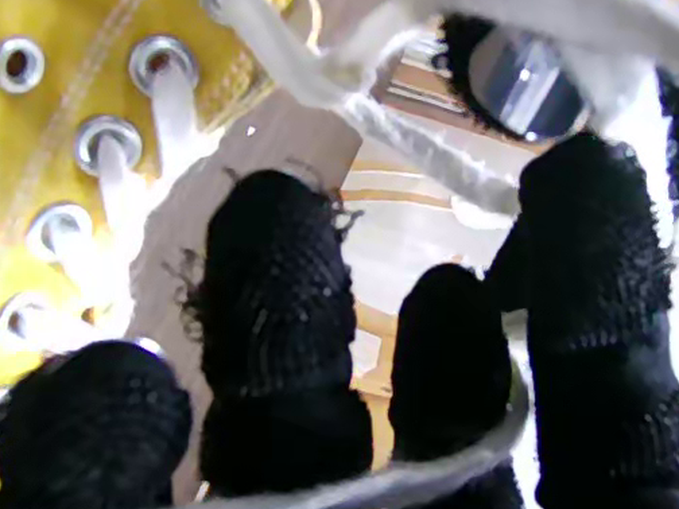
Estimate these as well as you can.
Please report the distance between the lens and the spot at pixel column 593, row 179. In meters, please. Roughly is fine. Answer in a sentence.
Measured from the camera, the spot at pixel column 593, row 179 is 0.10 meters away.

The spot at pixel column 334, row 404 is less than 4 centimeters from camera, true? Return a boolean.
false

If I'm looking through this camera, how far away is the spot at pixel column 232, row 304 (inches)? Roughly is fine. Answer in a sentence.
The spot at pixel column 232, row 304 is at a depth of 4 inches.

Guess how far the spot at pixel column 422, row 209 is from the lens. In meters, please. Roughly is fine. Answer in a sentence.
Seen from the camera, the spot at pixel column 422, row 209 lies at a depth of 0.53 meters.

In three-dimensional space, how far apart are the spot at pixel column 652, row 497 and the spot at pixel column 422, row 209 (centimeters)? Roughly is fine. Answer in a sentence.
Measured in 3D, the distance from the spot at pixel column 652, row 497 to the spot at pixel column 422, row 209 is 43 centimeters.

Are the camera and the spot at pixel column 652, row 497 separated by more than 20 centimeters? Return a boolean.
false

